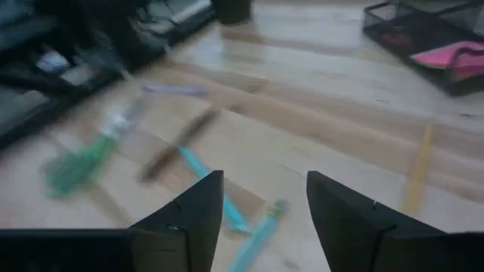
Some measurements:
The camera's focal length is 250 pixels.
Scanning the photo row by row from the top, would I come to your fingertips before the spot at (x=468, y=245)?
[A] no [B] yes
B
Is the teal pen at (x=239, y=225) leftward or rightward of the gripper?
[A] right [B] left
B
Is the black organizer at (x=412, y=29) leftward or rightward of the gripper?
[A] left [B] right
B
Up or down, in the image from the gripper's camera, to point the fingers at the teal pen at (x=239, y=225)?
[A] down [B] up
A
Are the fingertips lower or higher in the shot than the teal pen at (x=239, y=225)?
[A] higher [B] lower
A
